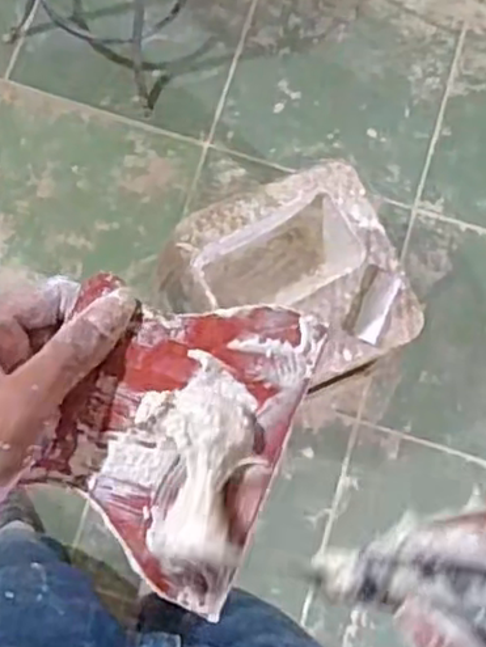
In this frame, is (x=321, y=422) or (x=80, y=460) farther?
(x=321, y=422)

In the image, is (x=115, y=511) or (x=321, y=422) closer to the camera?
(x=115, y=511)

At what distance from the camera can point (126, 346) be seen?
34.4 centimetres

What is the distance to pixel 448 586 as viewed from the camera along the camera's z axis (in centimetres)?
28.9

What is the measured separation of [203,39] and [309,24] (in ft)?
0.693

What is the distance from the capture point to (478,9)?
63.53 inches

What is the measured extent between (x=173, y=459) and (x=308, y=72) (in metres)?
1.332

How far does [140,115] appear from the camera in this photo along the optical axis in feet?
4.856

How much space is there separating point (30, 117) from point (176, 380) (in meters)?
1.238

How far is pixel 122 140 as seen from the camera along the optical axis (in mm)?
1468

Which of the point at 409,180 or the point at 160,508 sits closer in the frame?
the point at 160,508

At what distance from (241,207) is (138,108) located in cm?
46.5

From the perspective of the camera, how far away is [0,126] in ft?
4.755

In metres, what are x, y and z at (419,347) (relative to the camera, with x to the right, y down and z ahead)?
(0.317, 0.042, 1.516)

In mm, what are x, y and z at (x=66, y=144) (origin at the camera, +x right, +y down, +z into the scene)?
(-324, -328, 1454)

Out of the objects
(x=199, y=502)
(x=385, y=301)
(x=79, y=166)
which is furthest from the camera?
(x=79, y=166)

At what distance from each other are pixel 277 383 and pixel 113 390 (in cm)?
6.8

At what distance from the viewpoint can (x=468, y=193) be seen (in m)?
1.556

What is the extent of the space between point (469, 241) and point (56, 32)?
0.855 m

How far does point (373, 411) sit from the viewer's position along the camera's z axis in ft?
4.902

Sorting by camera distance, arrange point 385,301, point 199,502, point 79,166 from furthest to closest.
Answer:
point 79,166 → point 385,301 → point 199,502

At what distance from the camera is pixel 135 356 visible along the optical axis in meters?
0.343

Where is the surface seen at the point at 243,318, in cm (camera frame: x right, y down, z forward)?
(0.0, -0.2, 34.4)
